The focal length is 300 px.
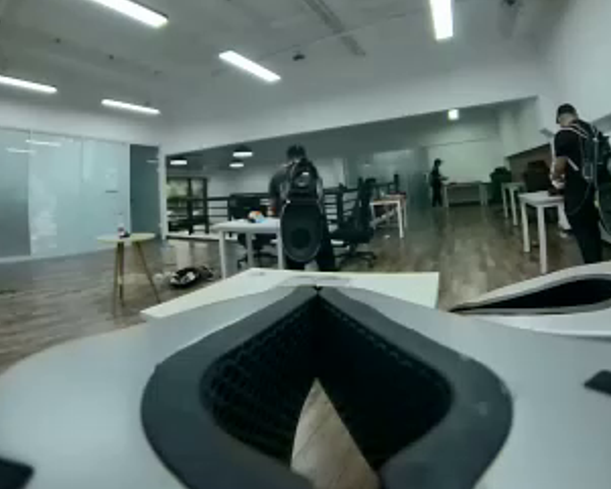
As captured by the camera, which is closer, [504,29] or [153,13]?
[153,13]

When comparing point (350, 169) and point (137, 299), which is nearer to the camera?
point (137, 299)

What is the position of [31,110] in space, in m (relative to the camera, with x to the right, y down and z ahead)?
(-4.860, -1.916, 4.015)

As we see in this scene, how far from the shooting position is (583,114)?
2466mm

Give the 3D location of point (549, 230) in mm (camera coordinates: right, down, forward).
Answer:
(3600, 28, 3976)

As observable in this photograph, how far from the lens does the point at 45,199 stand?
4.560 metres

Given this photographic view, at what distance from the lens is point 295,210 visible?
2230 millimetres

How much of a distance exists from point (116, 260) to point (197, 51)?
359.1 cm

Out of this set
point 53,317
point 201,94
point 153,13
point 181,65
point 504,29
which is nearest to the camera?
point 153,13

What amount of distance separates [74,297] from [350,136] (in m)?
4.929

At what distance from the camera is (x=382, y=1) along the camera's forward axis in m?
2.900

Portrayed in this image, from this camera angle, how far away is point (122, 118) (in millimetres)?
5457

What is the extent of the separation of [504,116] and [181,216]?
6476mm

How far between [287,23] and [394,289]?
13.501 feet

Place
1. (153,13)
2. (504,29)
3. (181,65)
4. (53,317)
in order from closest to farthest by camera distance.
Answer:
(153,13), (53,317), (504,29), (181,65)

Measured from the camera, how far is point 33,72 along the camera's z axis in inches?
148.99

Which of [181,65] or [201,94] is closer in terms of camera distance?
[181,65]

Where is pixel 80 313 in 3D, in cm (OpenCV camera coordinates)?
(-211.0, 78.6, 271.5)

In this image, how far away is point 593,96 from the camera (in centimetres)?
213.6

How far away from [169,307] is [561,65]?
14.580 ft

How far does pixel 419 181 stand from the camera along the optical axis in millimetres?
5433

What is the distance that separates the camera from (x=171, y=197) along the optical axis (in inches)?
234.49

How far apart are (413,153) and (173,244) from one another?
15.734ft
